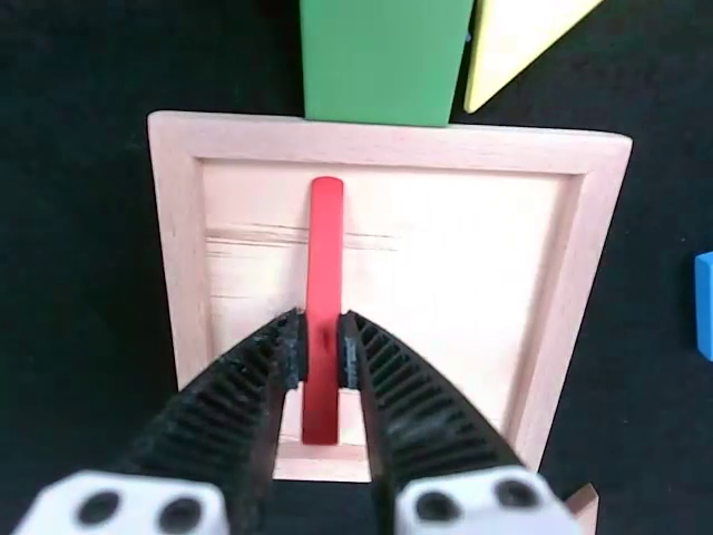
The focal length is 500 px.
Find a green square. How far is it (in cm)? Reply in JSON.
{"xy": [381, 57], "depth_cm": 12.2}
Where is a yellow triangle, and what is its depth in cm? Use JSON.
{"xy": [524, 46], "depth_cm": 12.7}
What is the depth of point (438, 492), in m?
0.076
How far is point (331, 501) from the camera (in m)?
0.200
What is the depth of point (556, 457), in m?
0.192
